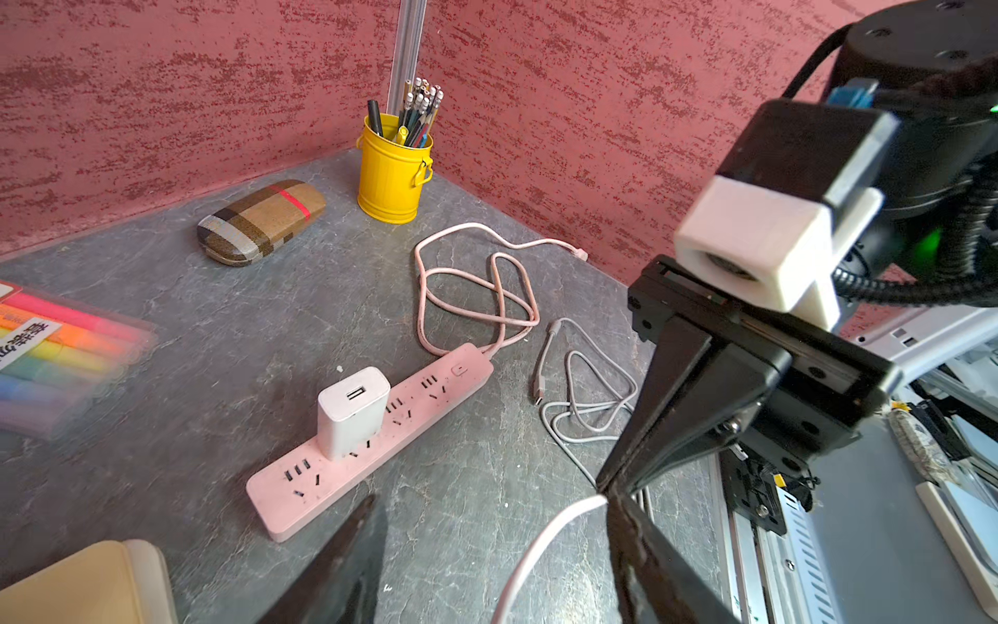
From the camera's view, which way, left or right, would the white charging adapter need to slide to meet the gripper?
Right.
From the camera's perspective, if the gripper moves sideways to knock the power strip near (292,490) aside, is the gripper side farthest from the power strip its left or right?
Right.
